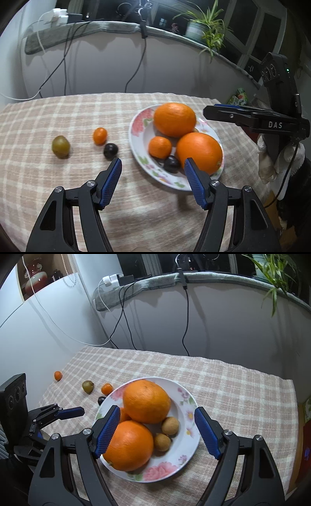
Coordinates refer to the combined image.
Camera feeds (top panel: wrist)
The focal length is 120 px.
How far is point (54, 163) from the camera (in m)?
0.13
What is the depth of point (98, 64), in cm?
34.8
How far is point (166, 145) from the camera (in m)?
0.17
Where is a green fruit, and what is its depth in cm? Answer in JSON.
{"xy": [60, 146], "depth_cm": 13.3}
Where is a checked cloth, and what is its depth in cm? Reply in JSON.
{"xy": [77, 108], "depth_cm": 22.2}
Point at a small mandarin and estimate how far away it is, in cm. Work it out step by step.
Pixel: (159, 146)
Endpoints: (148, 145), (171, 149)
Size in pixels = sqrt((171 - 148)^2 + (149 - 145)^2) = 23 px
Real size: about 3.5 cm
Distance from the camera = focal length * real size / size in pixels = 120 * 3.5 / 23 = 18.3 cm
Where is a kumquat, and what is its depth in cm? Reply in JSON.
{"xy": [99, 135], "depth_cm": 17.4}
